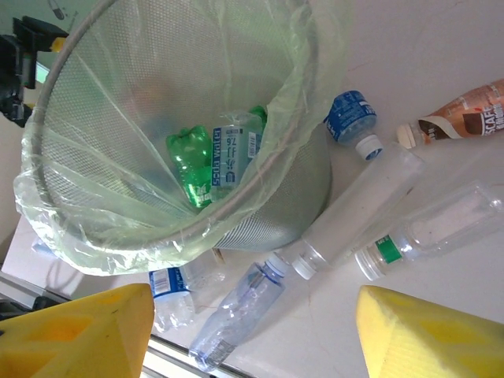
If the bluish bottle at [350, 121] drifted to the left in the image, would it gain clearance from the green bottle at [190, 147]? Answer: no
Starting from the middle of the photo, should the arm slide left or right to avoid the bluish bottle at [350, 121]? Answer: left
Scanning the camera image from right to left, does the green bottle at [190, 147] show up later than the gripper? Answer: yes
